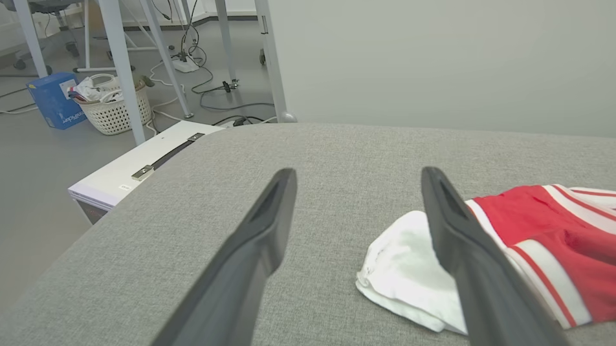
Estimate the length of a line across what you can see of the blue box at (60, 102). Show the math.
Real size ≈ 20.5 cm
Edge pixels: (48, 75), (70, 125)
Apparent size = √((70 − 48)² + (125 − 75)²) = 55 px
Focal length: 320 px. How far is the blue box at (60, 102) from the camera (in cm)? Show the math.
Depth = focal length × real size ÷ apparent size = 320 × 20.5 ÷ 55 = 119.3 cm
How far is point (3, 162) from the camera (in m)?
1.098
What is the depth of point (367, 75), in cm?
63.1
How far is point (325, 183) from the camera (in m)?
0.313
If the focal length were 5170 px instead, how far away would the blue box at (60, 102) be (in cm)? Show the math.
Depth = focal length × real size ÷ apparent size = 5170 × 20.5 ÷ 55 = 1927.0 cm
